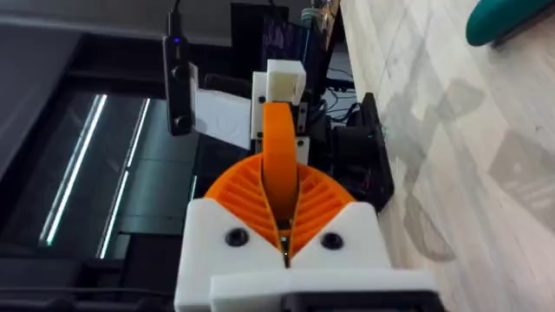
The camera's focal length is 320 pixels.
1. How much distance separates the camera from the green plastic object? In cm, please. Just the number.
22.4
